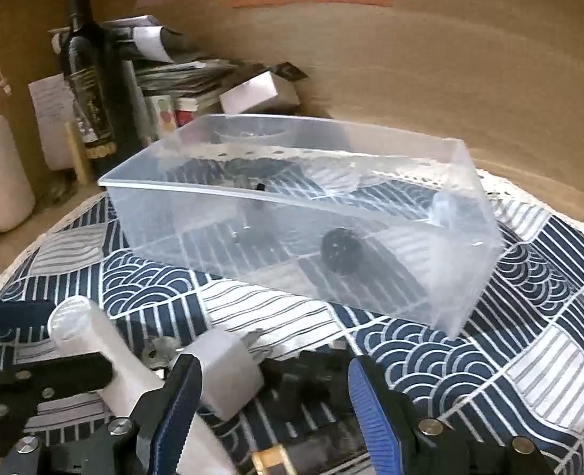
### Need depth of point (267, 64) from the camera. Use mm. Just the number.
398

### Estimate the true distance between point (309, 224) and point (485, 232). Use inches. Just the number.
3.8

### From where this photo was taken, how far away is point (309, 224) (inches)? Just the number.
6.8

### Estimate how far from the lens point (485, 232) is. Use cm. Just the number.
15.5

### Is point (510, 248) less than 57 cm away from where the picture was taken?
yes

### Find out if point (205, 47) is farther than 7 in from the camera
yes

